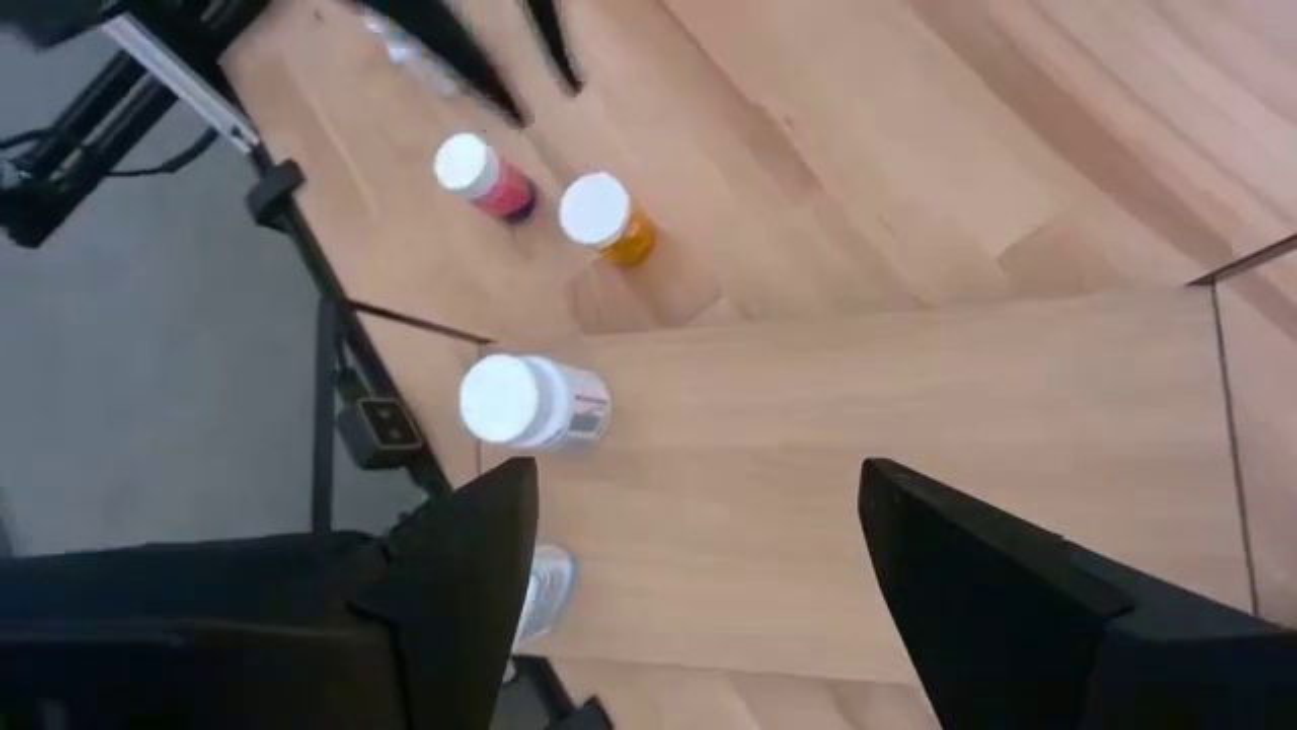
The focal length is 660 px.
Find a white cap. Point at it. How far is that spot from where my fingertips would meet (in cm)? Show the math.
Where the fingertips would meet: at (707, 482), depth ≈ 10.9 cm
White cap: at (596, 199), depth ≈ 39.8 cm
Ahead = object depth - fingertip depth = 39.8 - 10.9 = 28.9 cm
Right of the fingertips ≈ -3.9 cm
Down from the fingertips ≈ -12.2 cm
Straight-line distance = sqrt(ahead^2 + right^2 + down^2) = sqrt(28.9^2 + (-3.9)^2 + (-12.2)^2) = 31.6 cm
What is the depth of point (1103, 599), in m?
0.06
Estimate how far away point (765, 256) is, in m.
0.43
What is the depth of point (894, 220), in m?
0.41
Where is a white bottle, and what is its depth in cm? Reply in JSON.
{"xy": [533, 402], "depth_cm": 31.5}
